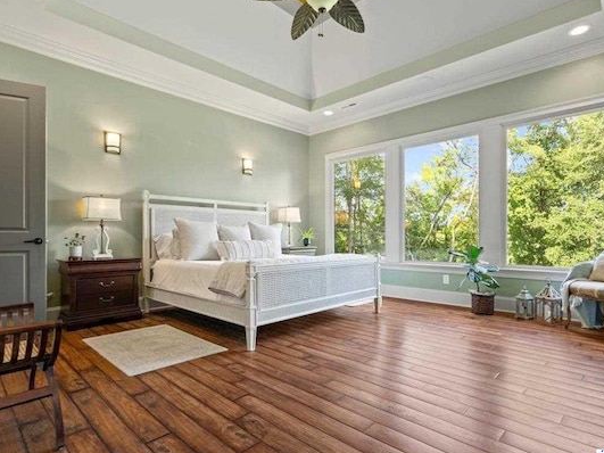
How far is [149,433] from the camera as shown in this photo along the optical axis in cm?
170

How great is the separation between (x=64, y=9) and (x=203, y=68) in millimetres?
1477

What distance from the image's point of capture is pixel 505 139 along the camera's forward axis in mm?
4387

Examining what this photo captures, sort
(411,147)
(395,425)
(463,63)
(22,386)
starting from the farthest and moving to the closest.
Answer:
1. (411,147)
2. (463,63)
3. (22,386)
4. (395,425)

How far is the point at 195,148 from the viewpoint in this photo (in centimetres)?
507

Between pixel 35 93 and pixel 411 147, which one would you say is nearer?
pixel 35 93

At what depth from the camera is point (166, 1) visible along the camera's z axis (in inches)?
152

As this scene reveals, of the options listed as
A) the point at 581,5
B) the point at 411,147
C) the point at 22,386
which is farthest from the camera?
the point at 411,147

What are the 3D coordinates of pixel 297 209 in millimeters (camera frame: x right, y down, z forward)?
(-76, -284, 5977)

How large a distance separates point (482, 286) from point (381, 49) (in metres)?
3.48

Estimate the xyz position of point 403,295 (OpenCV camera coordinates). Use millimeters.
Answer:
(1592, 1085, 5286)

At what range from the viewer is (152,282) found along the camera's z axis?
14.3 feet

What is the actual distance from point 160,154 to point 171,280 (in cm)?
183

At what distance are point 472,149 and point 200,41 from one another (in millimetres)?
3884

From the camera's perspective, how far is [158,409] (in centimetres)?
194

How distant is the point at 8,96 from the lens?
320 centimetres

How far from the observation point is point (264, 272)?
3.08 meters

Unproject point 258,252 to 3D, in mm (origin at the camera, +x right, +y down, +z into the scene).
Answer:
(-536, 323, 4241)

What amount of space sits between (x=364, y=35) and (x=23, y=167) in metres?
4.27

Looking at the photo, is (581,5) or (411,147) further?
(411,147)

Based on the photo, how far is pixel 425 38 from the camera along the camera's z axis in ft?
13.9

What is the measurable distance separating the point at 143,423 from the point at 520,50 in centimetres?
495

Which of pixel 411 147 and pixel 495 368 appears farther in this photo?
pixel 411 147
